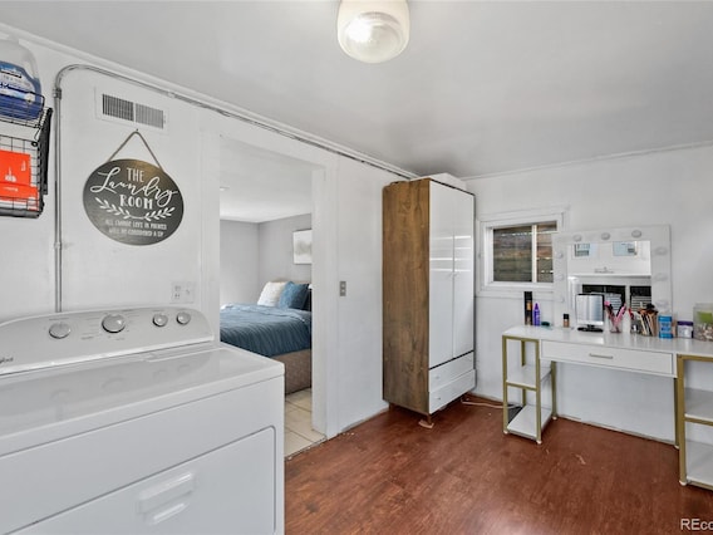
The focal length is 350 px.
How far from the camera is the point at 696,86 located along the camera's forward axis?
1742 millimetres

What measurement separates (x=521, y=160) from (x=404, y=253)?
128cm

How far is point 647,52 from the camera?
1.48 m

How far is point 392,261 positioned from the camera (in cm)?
299

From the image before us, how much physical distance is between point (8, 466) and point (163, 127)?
1540 millimetres

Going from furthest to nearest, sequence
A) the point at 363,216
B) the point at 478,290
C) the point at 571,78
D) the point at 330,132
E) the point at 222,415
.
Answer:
the point at 478,290, the point at 363,216, the point at 330,132, the point at 571,78, the point at 222,415

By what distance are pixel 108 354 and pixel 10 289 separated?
0.49 meters

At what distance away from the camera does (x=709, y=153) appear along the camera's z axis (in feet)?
8.02

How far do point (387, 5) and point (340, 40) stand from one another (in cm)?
19

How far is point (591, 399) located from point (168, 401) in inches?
125

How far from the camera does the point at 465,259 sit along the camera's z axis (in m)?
3.22

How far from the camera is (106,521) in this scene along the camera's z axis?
88 cm

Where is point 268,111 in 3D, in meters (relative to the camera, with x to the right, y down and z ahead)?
(-0.53, -0.94, 2.09)

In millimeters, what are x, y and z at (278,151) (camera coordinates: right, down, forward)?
(-509, -755, 2262)

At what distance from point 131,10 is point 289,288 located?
13.5 feet

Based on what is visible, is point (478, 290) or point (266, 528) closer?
point (266, 528)

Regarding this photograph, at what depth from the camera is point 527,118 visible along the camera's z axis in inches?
84.9

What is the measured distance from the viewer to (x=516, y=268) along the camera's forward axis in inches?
131

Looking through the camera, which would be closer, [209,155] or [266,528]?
[266,528]

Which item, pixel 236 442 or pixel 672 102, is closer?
pixel 236 442

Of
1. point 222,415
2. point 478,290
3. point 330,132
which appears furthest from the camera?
point 478,290

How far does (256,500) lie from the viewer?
118 centimetres

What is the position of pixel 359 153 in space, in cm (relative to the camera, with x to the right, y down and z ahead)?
(3, -93, 284)
